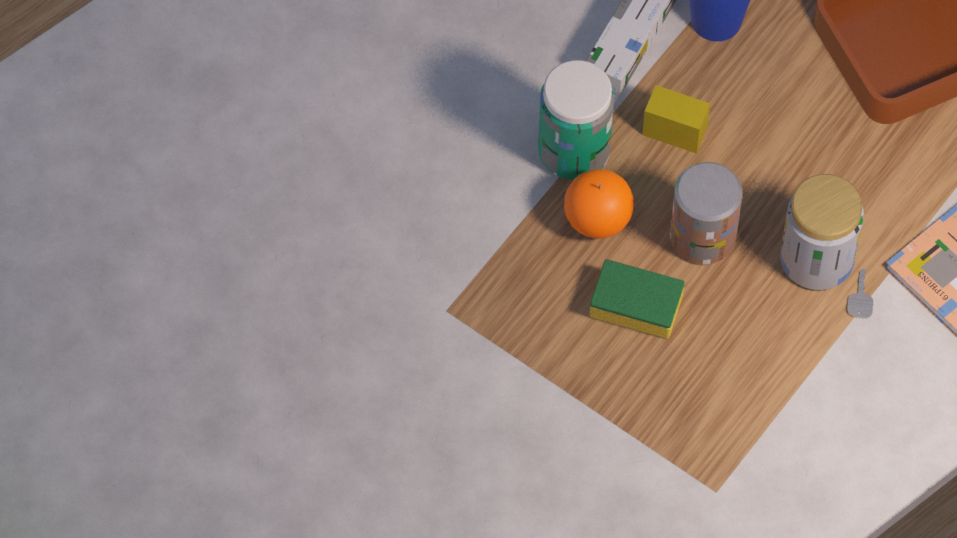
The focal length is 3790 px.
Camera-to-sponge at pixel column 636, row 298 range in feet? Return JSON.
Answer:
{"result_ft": 13.6}
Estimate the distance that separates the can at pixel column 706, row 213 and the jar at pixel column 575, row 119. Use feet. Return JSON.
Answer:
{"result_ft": 0.6}
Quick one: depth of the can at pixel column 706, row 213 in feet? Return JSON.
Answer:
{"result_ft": 13.5}
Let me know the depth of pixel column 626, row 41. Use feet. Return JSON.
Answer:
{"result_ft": 14.1}
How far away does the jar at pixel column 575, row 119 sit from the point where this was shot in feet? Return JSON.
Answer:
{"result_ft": 13.6}
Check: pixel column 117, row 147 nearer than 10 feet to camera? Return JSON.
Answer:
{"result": false}
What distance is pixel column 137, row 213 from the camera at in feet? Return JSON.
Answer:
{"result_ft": 13.9}
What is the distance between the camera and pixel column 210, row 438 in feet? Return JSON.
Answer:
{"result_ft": 13.5}
